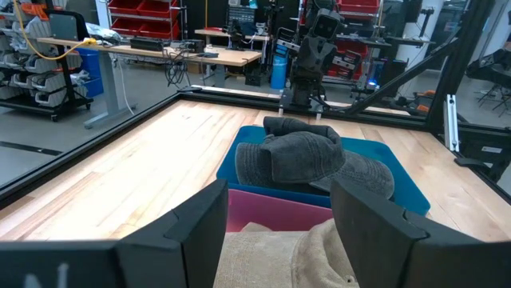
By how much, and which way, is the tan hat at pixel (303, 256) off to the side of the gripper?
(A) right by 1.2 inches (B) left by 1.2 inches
A
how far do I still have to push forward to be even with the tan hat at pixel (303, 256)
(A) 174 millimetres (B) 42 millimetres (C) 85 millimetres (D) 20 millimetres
C
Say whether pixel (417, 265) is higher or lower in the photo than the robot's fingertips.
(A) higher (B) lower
B
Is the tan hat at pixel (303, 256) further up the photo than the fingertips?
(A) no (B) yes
A
